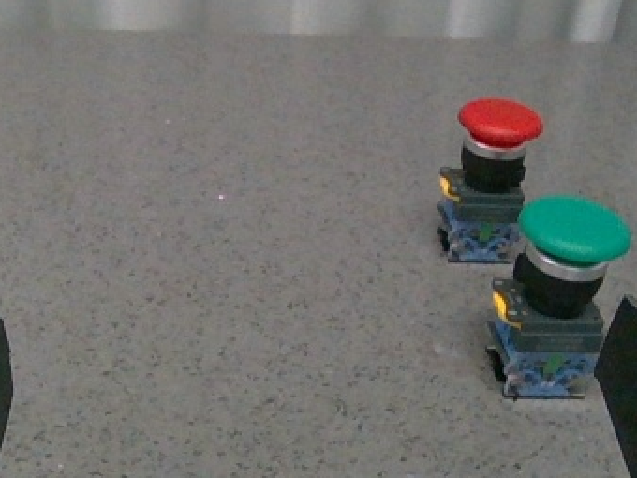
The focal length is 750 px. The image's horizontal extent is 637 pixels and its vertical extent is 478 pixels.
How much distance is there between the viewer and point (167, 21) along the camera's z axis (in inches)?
26.17

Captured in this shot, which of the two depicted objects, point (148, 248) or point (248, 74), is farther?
point (248, 74)

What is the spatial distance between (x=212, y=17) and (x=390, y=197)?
33.1 centimetres

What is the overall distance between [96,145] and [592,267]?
1.037 ft

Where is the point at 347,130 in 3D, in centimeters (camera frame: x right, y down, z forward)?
(1.9, -7.5, 51.6)

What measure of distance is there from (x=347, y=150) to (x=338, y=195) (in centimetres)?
5.9

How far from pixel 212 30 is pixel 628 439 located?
0.641 m

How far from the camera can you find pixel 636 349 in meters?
0.101

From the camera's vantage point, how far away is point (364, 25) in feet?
2.264

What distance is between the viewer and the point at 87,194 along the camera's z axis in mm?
422

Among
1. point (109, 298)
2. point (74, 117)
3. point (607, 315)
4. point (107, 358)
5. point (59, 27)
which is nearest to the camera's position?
point (107, 358)

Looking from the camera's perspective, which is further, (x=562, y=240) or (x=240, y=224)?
(x=240, y=224)

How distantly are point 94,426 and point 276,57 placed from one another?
413 mm

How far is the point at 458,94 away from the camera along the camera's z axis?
580mm

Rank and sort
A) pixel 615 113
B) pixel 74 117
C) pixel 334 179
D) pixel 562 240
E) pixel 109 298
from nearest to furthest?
pixel 562 240 → pixel 109 298 → pixel 334 179 → pixel 74 117 → pixel 615 113

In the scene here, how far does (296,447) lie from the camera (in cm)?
28.7

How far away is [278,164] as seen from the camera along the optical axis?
0.468m

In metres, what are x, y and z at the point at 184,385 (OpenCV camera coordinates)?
(-0.055, 0.059, 0.307)

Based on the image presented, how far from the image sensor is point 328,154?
18.98 inches

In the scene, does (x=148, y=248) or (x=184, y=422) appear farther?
(x=148, y=248)

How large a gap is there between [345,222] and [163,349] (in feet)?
0.452

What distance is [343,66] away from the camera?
618 mm

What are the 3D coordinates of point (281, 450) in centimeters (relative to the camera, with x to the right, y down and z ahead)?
(-1.4, 7.8, 28.4)
